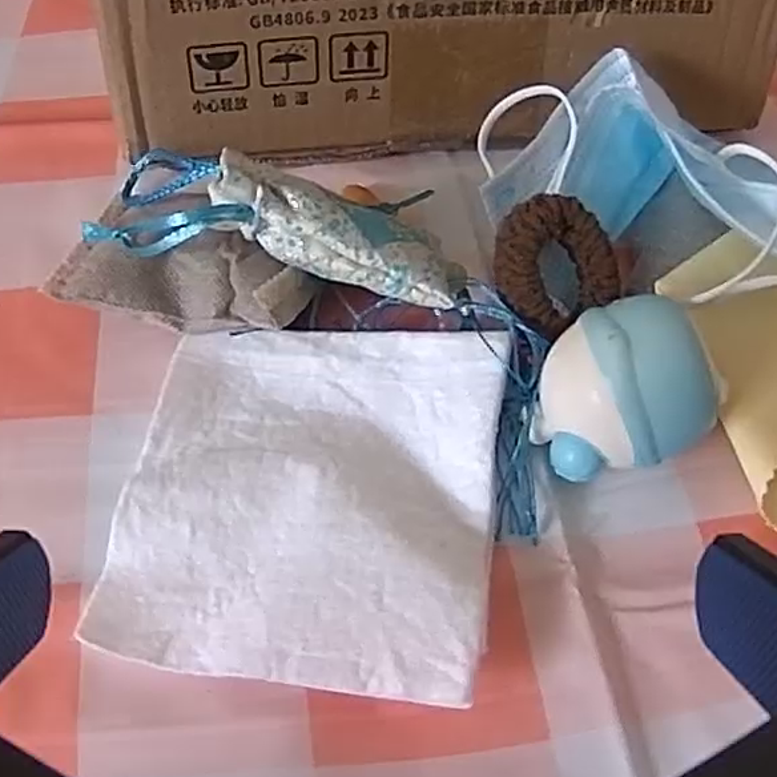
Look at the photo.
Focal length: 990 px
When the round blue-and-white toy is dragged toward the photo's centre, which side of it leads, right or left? Left
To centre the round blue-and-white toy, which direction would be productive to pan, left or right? Right
